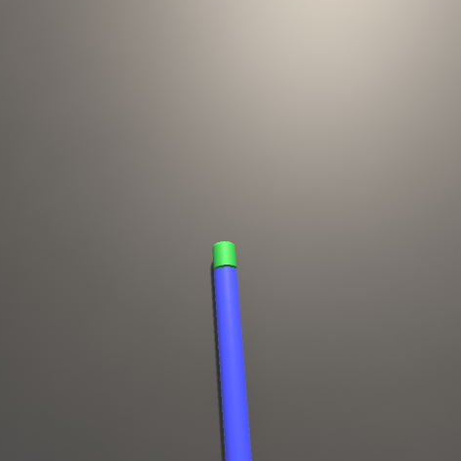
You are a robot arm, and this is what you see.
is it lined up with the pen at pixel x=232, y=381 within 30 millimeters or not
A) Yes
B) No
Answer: A) Yes
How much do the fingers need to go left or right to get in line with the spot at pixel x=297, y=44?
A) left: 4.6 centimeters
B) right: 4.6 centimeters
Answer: B) right: 4.6 centimeters
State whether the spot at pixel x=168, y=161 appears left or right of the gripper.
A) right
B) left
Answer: B) left
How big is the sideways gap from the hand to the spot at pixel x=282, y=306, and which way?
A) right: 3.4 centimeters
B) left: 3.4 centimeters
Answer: A) right: 3.4 centimeters
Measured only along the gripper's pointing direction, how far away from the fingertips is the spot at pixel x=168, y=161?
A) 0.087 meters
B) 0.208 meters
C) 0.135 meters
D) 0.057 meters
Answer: C) 0.135 meters
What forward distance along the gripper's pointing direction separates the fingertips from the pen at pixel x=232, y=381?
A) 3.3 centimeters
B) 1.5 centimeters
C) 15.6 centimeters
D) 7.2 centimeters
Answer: D) 7.2 centimeters
